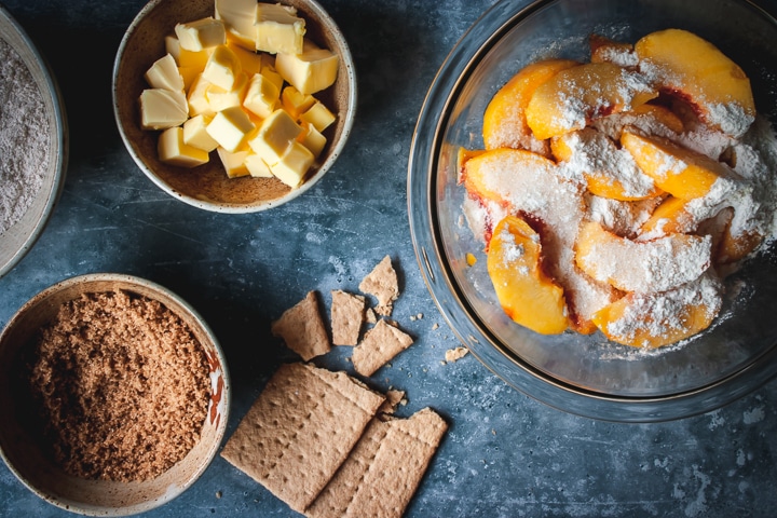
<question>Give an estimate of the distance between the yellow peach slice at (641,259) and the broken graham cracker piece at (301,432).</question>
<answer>23.9 cm</answer>
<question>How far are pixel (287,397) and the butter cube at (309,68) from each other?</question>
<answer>20.2 cm</answer>
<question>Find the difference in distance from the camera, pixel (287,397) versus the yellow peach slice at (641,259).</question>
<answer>11.2 cm</answer>
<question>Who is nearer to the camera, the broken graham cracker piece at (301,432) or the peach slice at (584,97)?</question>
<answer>the peach slice</answer>
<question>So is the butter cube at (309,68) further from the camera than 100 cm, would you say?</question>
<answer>no</answer>
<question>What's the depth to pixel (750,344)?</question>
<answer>52.8 cm</answer>
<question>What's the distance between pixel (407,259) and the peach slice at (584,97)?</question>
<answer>16.3 cm</answer>
